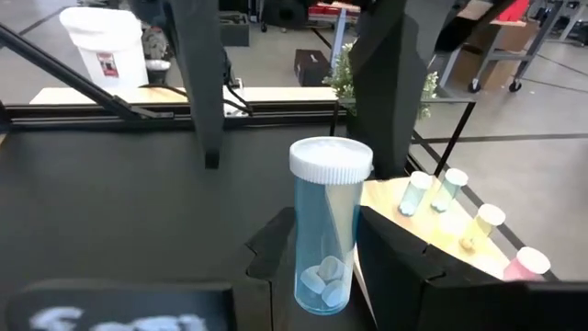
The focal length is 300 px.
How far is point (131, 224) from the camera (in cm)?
40.0
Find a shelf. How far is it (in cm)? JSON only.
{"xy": [437, 229], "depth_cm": 39.1}
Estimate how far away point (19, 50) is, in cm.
44.9
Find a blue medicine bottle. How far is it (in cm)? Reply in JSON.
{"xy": [326, 231], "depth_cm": 9.8}
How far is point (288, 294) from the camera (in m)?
0.082
